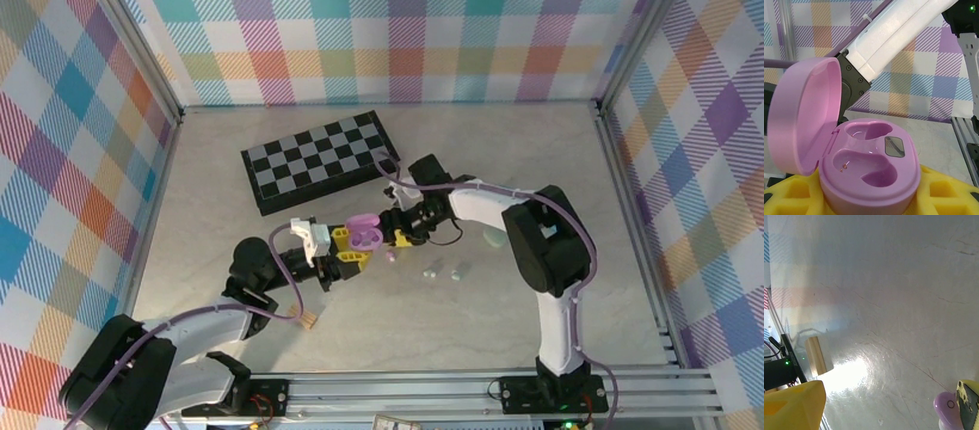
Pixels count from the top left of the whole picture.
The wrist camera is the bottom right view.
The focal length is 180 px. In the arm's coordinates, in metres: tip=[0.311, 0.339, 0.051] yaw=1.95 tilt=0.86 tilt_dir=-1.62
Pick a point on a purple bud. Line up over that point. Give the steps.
Purple bud: at (946, 408)
Where the gripper would land: (931, 369)
Gap right in the picture ≈ 0.018 m
Gap up in the picture ≈ -0.015 m
Picture right, in the arm's axes = (cos(yaw), sin(yaw)) = (cos(1.95), sin(1.95)) = (-0.370, 0.929)
Picture up, in the arm's axes = (-sin(yaw), cos(yaw)) = (-0.929, -0.370)
Move = gap right × picture right + gap up × picture up = 0.018 × (-0.370, 0.929) + (-0.015) × (-0.929, -0.370) = (0.007, 0.022) m
Goal = tip + move = (0.311, 0.339) + (0.007, 0.022) = (0.318, 0.361) m
Distance to move = √(0.007² + 0.022²) = 0.023 m
Lined up to begin with (within 0.02 m)? 0.023 ≥ 0.02, so no
